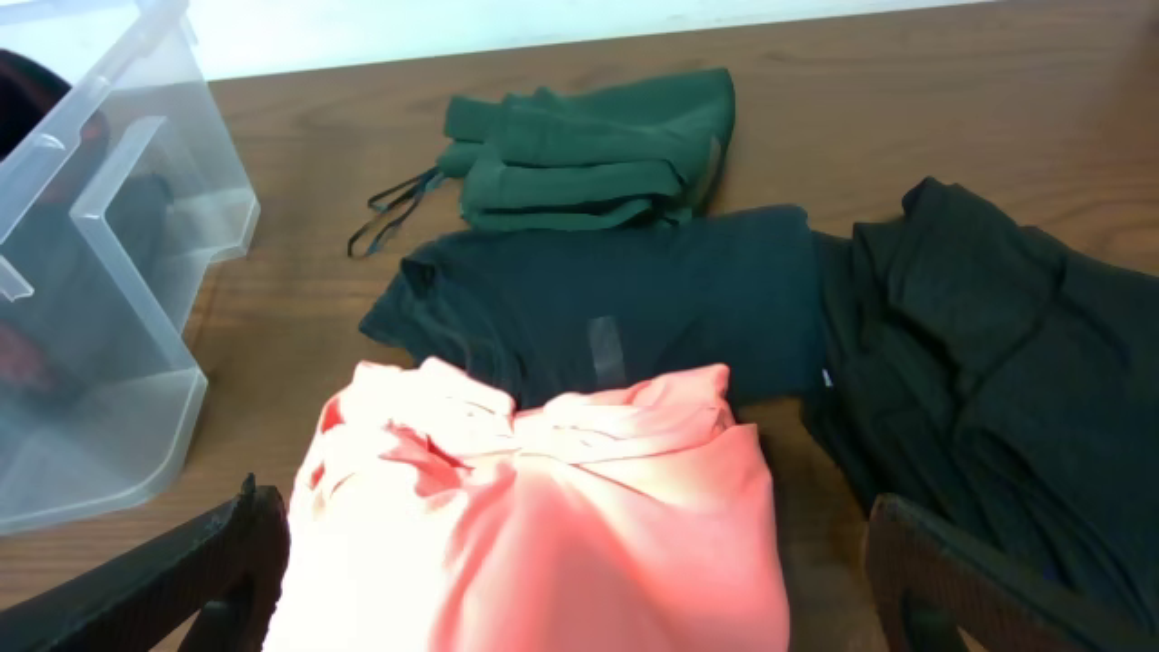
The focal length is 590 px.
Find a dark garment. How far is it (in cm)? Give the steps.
Pixel: (585, 310)
Edges: (370, 335), (816, 299)
Size in the image = √((816 - 370)² + (335 - 299)²) = 447 px
Real size ≈ 21.3 cm
Depth = focal length · real size / size in the image = 590 · 21.3 / 447 = 28.1 cm
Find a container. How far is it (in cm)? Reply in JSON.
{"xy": [111, 408], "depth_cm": 26.1}
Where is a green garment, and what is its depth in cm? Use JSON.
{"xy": [605, 156], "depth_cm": 29.8}
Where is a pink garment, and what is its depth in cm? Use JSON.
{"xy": [556, 527], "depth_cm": 19.1}
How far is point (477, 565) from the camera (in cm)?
18.0
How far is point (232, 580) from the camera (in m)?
0.081
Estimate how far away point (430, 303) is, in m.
0.281
